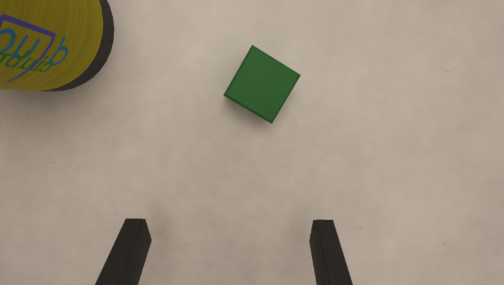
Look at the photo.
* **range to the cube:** 14.7 cm.
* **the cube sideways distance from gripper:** Right by 1.5 cm.
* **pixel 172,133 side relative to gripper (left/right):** Left.
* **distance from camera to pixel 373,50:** 17.6 cm.
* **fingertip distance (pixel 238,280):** 6.5 cm.
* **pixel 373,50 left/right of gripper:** Right.
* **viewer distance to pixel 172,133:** 17.4 cm.
